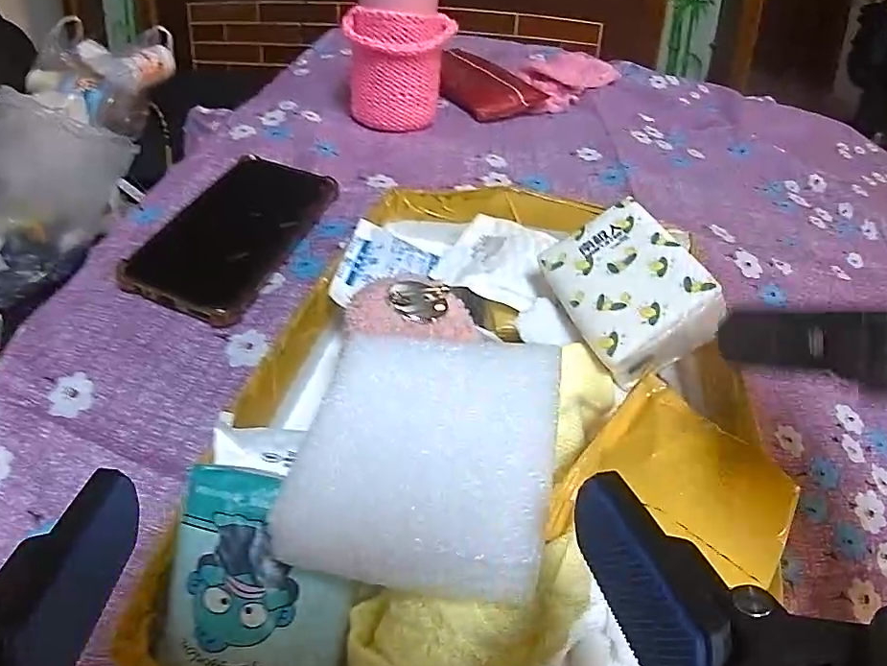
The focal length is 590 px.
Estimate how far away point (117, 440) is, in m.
0.234
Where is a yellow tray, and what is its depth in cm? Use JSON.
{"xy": [735, 396], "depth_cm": 20.6}
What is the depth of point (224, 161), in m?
0.423
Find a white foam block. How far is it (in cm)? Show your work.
Location: (424, 464)
Endpoints: (300, 446), (549, 478)
Size in pixels = √((549 - 300)² + (478 - 446)²) = 251 px
Real size ≈ 6.6 cm
Depth = focal length × real size / size in pixels = 590 × 6.6 / 251 = 15.5 cm
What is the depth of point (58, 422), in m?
0.237
